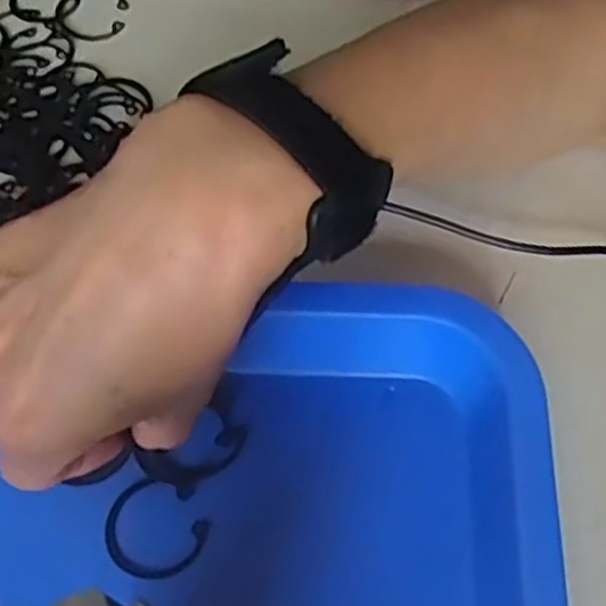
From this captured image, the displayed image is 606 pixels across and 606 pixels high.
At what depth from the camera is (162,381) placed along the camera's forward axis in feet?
0.748

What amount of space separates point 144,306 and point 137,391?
0.026 meters

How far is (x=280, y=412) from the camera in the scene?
31.7 centimetres

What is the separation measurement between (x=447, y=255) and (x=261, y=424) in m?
0.110

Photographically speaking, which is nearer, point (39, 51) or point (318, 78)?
point (318, 78)

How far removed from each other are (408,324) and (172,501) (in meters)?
0.109

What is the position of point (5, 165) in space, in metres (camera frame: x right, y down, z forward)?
(-0.133, -0.061, 0.372)

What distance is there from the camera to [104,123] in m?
0.390

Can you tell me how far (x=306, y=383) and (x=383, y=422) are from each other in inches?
1.33

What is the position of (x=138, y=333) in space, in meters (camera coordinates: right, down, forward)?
(-0.044, 0.008, 0.219)

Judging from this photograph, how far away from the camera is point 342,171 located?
0.229 meters

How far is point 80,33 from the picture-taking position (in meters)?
0.416

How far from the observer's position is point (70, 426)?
0.228m

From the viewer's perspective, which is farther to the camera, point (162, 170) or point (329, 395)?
point (329, 395)

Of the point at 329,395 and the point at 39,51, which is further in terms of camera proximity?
the point at 39,51

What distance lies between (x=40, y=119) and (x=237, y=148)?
202mm

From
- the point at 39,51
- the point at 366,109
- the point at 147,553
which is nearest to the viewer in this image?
the point at 366,109

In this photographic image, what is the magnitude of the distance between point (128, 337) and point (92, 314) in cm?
1.1

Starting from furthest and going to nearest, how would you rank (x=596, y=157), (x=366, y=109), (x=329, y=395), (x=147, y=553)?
(x=596, y=157) → (x=329, y=395) → (x=147, y=553) → (x=366, y=109)

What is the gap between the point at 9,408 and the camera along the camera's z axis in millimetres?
227

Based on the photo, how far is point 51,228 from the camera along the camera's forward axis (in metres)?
0.230

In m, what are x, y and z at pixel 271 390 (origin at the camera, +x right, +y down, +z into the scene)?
(-0.012, 0.034, 0.320)

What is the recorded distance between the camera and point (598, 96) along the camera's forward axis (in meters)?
0.313
